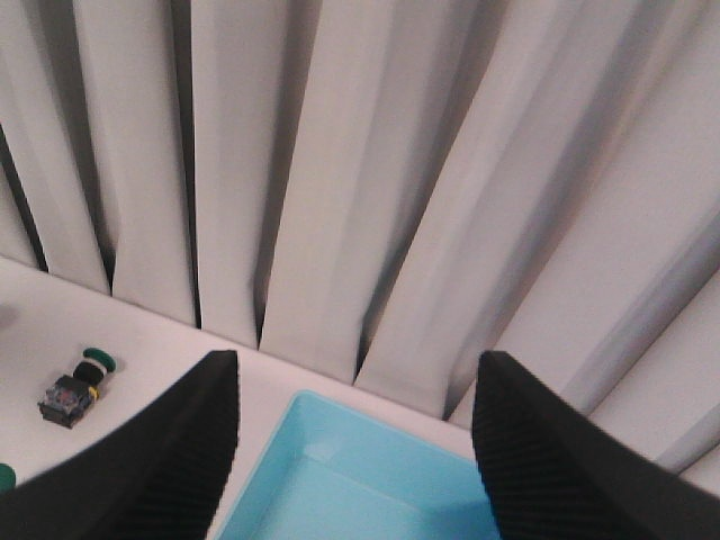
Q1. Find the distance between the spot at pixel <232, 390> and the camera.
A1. 99 millimetres

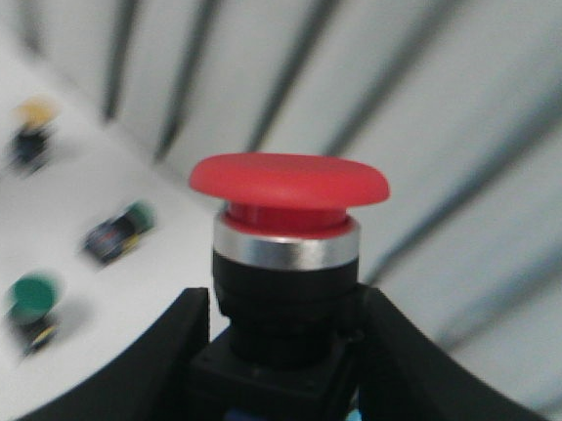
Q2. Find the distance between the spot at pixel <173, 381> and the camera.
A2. 81 millimetres

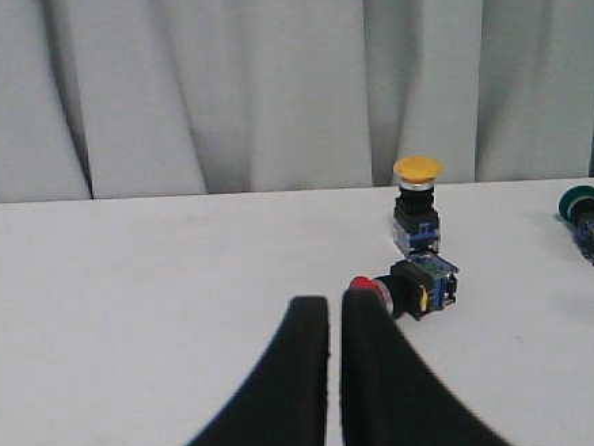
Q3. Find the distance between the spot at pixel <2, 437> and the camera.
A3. 424 millimetres

